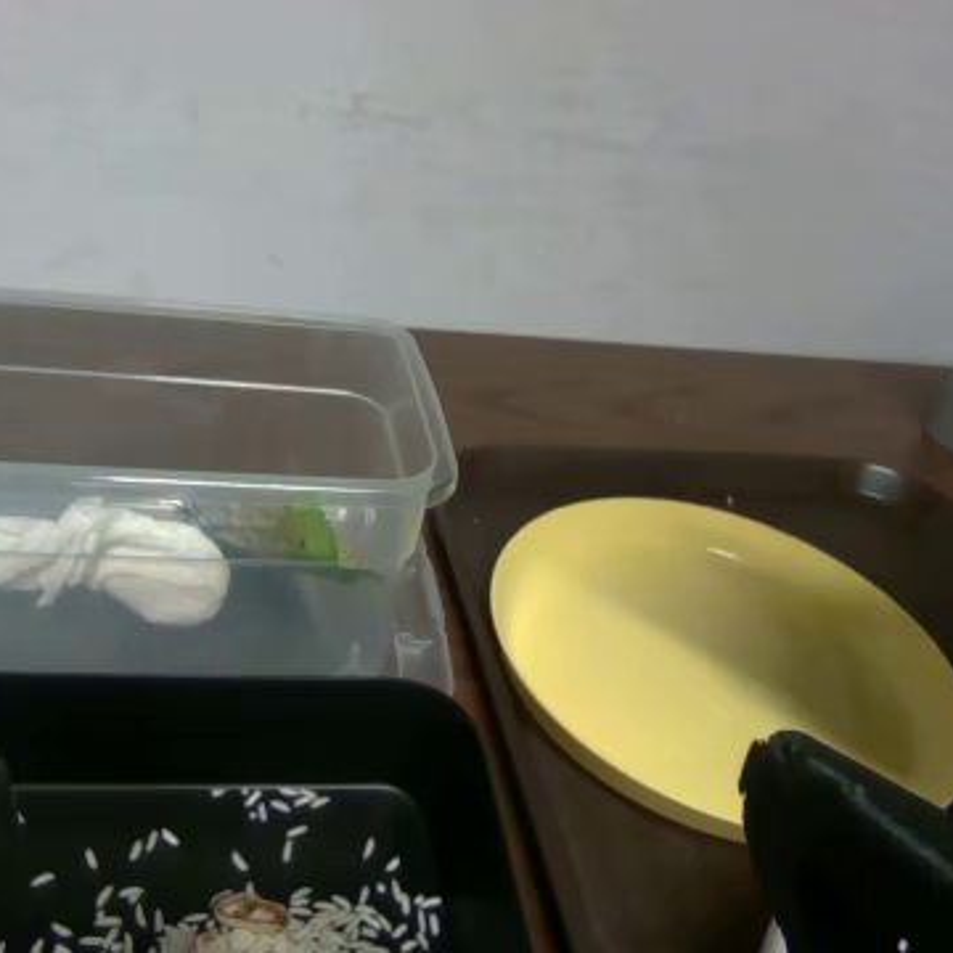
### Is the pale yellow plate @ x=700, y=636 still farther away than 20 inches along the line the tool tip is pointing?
no

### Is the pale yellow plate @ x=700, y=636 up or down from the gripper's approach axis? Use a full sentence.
In the gripper's frame, the vertical direction toward the pale yellow plate @ x=700, y=636 is down.

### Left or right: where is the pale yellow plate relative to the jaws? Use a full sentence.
Compared with the jaws, the pale yellow plate is off to the right.

